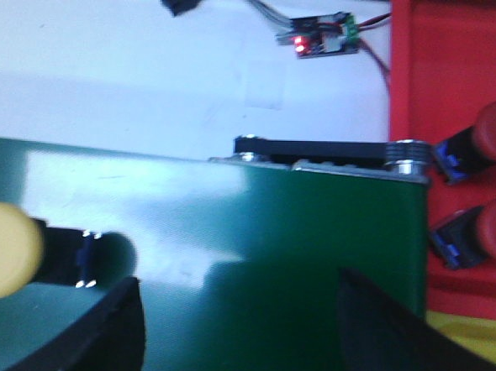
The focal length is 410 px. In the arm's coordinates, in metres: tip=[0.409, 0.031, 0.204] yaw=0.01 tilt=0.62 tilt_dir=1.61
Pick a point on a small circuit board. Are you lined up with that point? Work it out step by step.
Small circuit board: at (323, 35)
Going straight down, the gripper lands at: (248, 303)
Gap right in the image ≈ 0.063 m
Gap up in the image ≈ 0.202 m
Image right, in the arm's axes = (cos(yaw), sin(yaw)) = (cos(0.01), sin(0.01)) = (1.000, 0.010)
Image up, in the arm's axes = (-sin(yaw), cos(yaw)) = (-0.010, 1.000)
Move = gap right × image right + gap up × image up = 0.063 × (1.000, 0.010) + 0.202 × (-0.010, 1.000) = (0.061, 0.203) m
New position = tip + move = (0.409, 0.031) + (0.061, 0.203) = (0.470, 0.234) m
Length of the move = √(0.061² + 0.203²) = 0.212 m
Lined up (within 0.02 m)? 0.212 ≥ 0.02, so no
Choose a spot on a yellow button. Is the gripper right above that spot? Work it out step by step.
Yellow button: at (5, 237)
Going straight down, the gripper lands at: (248, 303)
Gap right in the image ≈ -0.093 m
Gap up in the image ≈ 0.027 m
Image right, in the arm's axes = (cos(yaw), sin(yaw)) = (cos(0.01), sin(0.01)) = (1.000, 0.010)
Image up, in the arm's axes = (-sin(yaw), cos(yaw)) = (-0.010, 1.000)
Move = gap right × image right + gap up × image up = -0.093 × (1.000, 0.010) + 0.027 × (-0.010, 1.000) = (-0.093, 0.026) m
New position = tip + move = (0.409, 0.031) + (-0.093, 0.026) = (0.316, 0.057) m
Length of the move = √((-0.093)² + 0.026²) = 0.097 m
Lined up (within 0.02 m)? 0.097 ≥ 0.02, so no
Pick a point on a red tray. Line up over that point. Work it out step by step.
Red tray: at (448, 42)
Going straight down, the gripper lands at: (248, 303)
Gap right in the image ≈ 0.159 m
Gap up in the image ≈ 0.193 m
Image right, in the arm's axes = (cos(yaw), sin(yaw)) = (cos(0.01), sin(0.01)) = (1.000, 0.010)
Image up, in the arm's axes = (-sin(yaw), cos(yaw)) = (-0.010, 1.000)
Move = gap right × image right + gap up × image up = 0.159 × (1.000, 0.010) + 0.193 × (-0.010, 1.000) = (0.157, 0.195) m
New position = tip + move = (0.409, 0.031) + (0.157, 0.195) = (0.566, 0.226) m
Length of the move = √(0.157² + 0.195²) = 0.250 m
Already lined up (within 0.02 m)? 0.250 ≥ 0.02, so no
